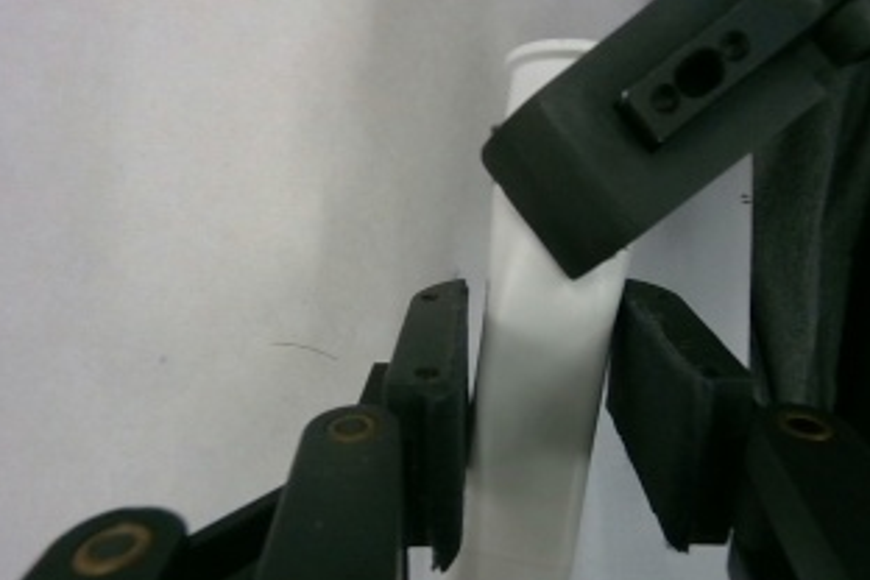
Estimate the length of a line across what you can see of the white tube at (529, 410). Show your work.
Actual size ≈ 1.7 cm
Edges: (478, 404), (594, 419)
Apparent size = sqrt((594 - 478)^2 + (419 - 404)^2) = 117 px
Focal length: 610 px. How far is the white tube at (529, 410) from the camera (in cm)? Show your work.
Distance from the camera = focal length * actual size / apparent size = 610 * 1.7 / 117 = 8.9 cm
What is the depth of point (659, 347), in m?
0.079
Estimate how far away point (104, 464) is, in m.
0.129
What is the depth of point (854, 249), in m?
0.264
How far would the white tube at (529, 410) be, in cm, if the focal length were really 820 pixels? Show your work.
Distance from the camera = focal length * actual size / apparent size = 820 * 1.7 / 117 = 11.9 cm
